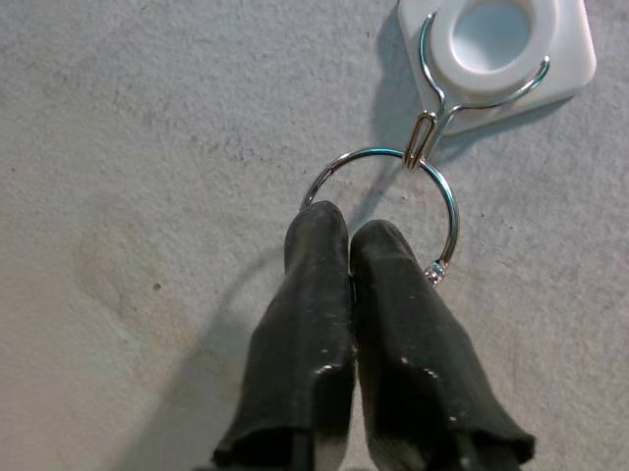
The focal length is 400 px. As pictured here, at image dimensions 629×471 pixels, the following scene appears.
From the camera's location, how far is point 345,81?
0.122 m

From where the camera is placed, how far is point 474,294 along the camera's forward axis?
11.9cm

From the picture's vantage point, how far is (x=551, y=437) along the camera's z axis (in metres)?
0.118

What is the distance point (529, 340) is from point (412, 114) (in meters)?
0.074

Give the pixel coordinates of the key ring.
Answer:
(382, 196)

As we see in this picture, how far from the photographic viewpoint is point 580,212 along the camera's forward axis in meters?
0.106

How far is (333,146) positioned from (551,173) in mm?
62

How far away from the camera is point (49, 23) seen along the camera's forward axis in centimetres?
15.9

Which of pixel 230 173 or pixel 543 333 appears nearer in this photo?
pixel 543 333

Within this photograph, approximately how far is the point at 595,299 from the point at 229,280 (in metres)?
0.118

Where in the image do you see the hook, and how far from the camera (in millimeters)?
[429,129], 106 millimeters

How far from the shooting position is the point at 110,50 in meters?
0.152

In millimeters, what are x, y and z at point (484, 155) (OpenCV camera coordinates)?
(47, -21, 111)

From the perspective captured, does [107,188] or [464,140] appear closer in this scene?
[464,140]

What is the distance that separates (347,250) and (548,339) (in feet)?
0.224

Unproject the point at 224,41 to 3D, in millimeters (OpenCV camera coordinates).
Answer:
(-31, -65, 135)

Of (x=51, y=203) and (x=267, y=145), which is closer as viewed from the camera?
(x=267, y=145)

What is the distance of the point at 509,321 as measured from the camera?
0.117 metres

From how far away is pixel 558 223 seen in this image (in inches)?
4.26
